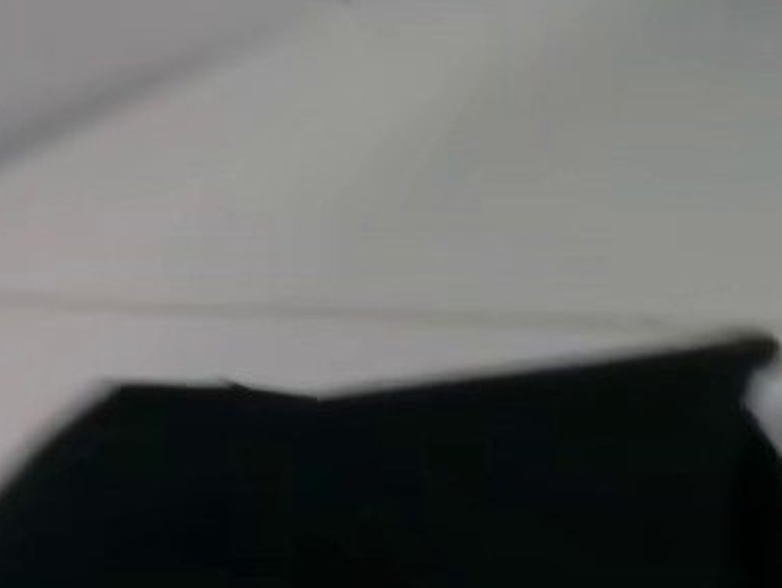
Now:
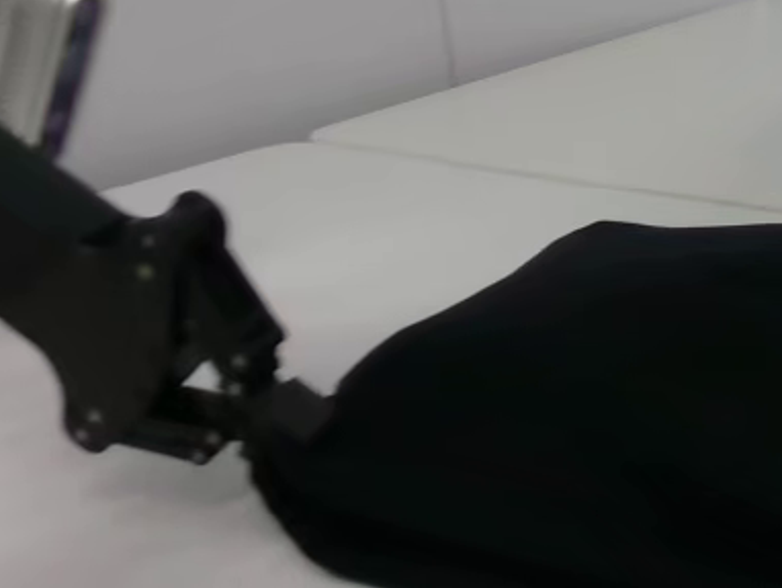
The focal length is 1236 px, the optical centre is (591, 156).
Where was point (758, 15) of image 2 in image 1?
[334, 15]
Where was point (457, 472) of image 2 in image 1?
out of view
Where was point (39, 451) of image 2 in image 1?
out of view
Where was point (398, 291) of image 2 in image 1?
out of view
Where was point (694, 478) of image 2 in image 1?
out of view
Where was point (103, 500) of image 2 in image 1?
out of view
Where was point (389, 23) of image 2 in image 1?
out of view
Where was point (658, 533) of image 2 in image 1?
out of view
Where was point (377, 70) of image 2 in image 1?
out of view
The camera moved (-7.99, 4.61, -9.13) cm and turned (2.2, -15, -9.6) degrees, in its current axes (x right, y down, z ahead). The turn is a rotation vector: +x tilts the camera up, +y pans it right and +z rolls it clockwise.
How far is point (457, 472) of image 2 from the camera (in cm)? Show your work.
Same point in image 1: out of view, so can't triangulate
Depth ≈ 39.6 cm
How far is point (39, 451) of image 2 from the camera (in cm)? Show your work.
Same point in image 1: out of view, so can't triangulate
Depth ≈ 45.2 cm
